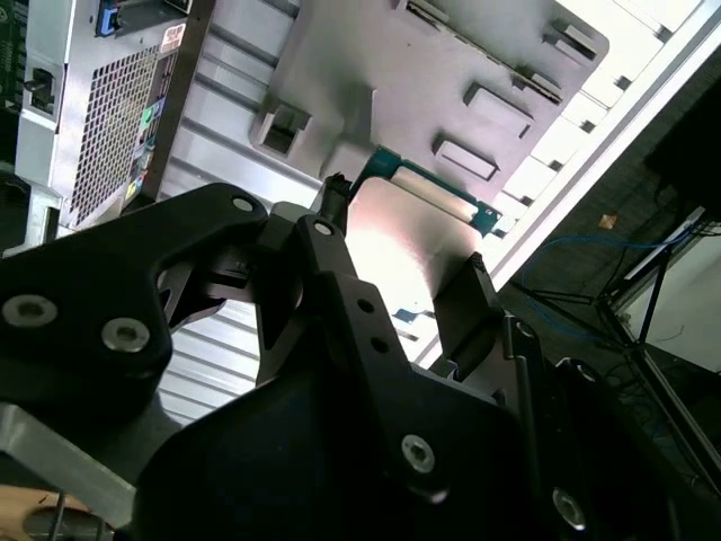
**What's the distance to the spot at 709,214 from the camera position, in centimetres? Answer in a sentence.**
Looking through the camera, the spot at 709,214 is about 105.8 cm away.

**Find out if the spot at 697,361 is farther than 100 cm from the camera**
yes

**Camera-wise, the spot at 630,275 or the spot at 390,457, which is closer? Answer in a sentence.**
The spot at 630,275 and the spot at 390,457 differ in depth, and the closer of them is the spot at 390,457.

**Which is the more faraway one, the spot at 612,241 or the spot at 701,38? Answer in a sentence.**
Comparing how far the spot at 612,241 and the spot at 701,38 are from the camera, the farther is the spot at 612,241.

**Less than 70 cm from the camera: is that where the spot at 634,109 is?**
yes

